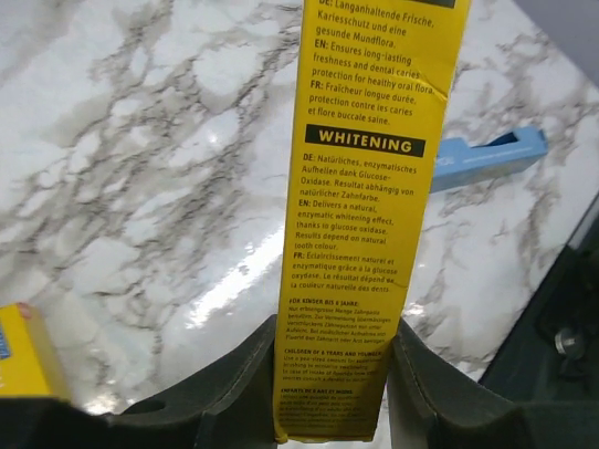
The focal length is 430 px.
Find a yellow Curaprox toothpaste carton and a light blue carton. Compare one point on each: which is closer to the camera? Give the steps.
Yellow Curaprox toothpaste carton: at (377, 58), depth ~ 8.5 cm
Light blue carton: at (462, 165), depth ~ 37.4 cm
Depths: 8.5 < 37.4
Answer: yellow Curaprox toothpaste carton
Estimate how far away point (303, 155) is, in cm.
9.2
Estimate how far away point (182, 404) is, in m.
0.076
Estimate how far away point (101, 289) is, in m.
0.278
